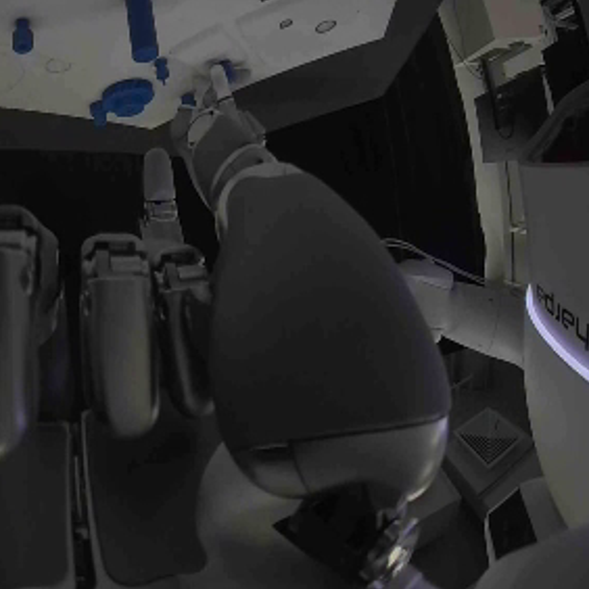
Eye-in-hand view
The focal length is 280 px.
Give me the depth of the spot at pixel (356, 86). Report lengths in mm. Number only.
530
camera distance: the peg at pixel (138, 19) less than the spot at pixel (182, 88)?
yes
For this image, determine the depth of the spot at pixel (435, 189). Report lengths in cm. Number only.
123.8
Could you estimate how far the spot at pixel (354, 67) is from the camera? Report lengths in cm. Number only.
41.2
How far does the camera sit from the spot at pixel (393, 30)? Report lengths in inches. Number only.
11.7
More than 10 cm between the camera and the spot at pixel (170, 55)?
yes
